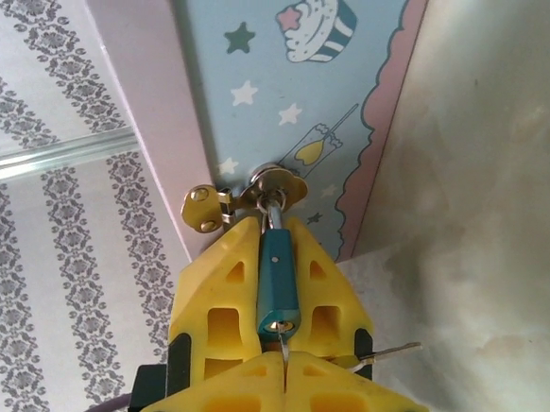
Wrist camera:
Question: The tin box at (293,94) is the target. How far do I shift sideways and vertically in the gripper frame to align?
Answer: Right: 0.2 cm; up: 6.3 cm.

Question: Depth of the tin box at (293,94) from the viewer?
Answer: 9.3 cm.

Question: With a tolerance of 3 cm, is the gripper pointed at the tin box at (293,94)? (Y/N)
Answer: N.

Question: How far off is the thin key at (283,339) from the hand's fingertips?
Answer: 0.9 cm.

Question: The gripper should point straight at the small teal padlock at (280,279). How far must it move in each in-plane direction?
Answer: Left: 0.2 cm; up: 2.0 cm.

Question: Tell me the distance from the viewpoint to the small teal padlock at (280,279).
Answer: 9.5 cm.

